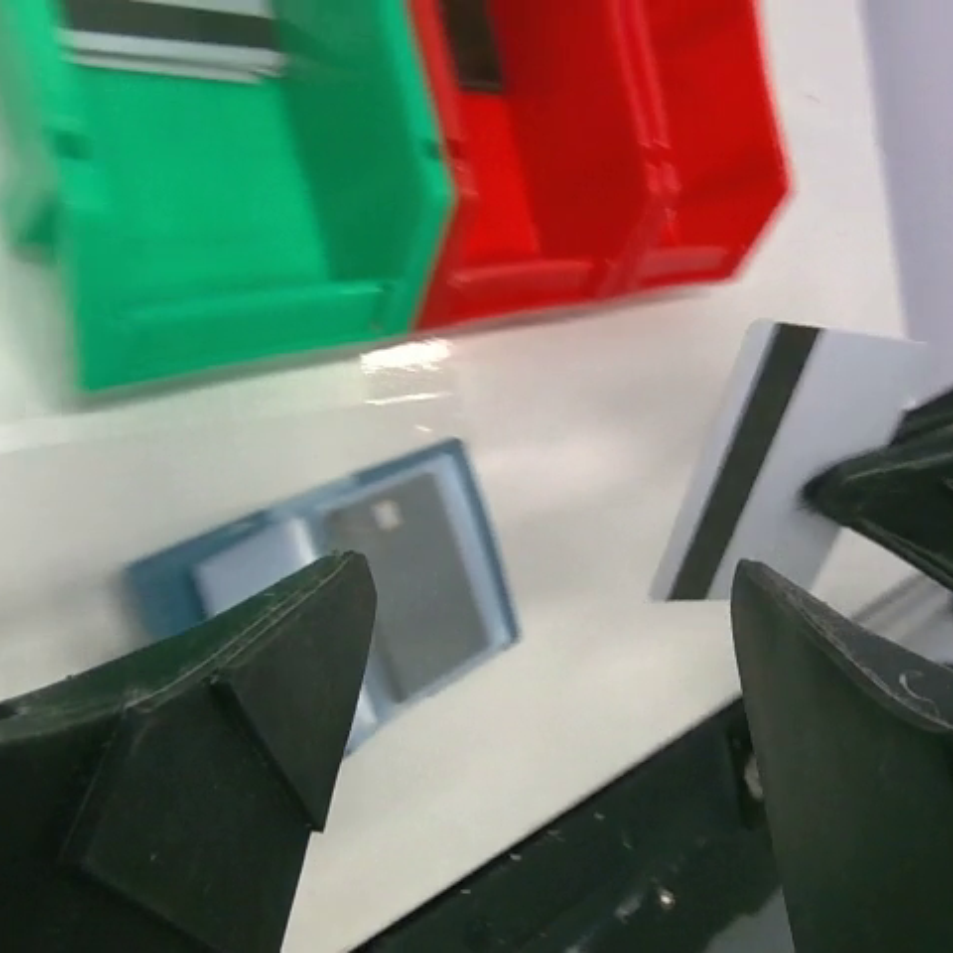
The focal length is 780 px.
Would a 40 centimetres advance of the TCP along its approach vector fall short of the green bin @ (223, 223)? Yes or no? No
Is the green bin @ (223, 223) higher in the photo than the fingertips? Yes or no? Yes
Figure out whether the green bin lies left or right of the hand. Left
